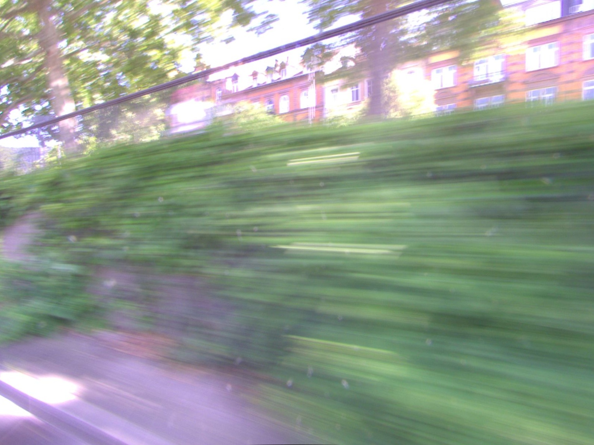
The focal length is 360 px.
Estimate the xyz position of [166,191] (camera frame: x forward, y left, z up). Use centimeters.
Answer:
(322, 115, 26)

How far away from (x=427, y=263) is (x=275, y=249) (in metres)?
1.02

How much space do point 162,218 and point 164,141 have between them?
0.74m

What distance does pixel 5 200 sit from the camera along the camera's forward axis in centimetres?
558

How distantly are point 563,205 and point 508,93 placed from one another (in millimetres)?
614

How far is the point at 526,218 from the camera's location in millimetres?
2148

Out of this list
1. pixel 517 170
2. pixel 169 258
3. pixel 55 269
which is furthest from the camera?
pixel 55 269

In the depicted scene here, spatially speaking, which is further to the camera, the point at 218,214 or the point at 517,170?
the point at 218,214

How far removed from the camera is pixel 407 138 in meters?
2.16

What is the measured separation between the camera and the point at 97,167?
155 inches

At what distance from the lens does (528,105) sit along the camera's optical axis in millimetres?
2427

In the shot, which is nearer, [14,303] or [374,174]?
[374,174]

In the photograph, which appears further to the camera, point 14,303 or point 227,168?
point 14,303

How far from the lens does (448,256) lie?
6.56 feet

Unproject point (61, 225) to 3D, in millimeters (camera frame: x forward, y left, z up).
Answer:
(4798, 3121, -43)

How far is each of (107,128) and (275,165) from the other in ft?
10.5

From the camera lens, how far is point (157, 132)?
3949 millimetres

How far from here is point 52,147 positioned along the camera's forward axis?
5517 mm

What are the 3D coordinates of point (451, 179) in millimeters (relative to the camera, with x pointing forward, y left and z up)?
(2147, -902, 241)

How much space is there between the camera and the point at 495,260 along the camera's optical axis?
179 cm

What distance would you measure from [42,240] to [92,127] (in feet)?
5.50

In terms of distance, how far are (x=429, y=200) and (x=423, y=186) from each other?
1.82ft

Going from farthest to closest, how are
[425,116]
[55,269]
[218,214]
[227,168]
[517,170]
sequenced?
[55,269] > [227,168] > [218,214] > [425,116] > [517,170]
